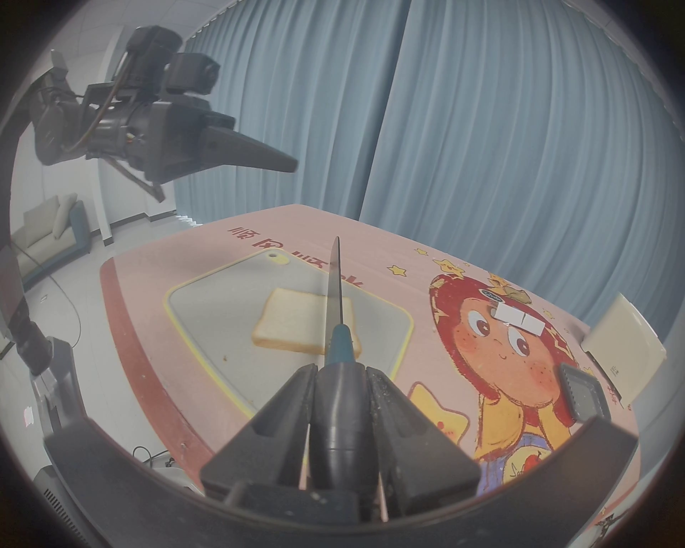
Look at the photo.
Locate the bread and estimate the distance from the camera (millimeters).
<295, 327>, 168 millimeters

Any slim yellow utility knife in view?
No.

